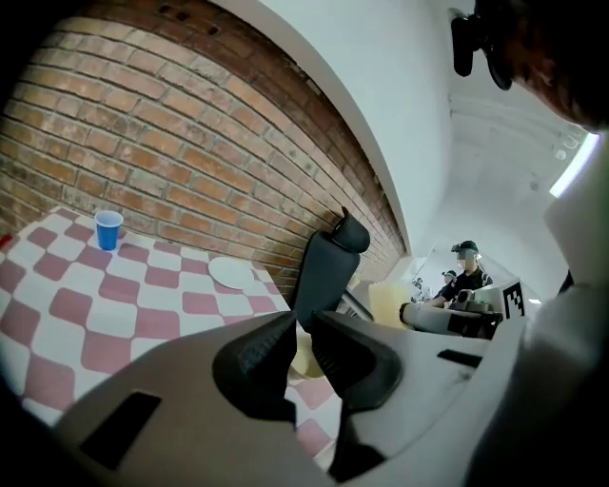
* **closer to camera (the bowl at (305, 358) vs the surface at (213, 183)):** the bowl at (305, 358)
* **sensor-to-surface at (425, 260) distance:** 244 centimeters
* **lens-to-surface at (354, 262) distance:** 89 centimeters
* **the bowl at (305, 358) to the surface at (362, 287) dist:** 112 centimeters
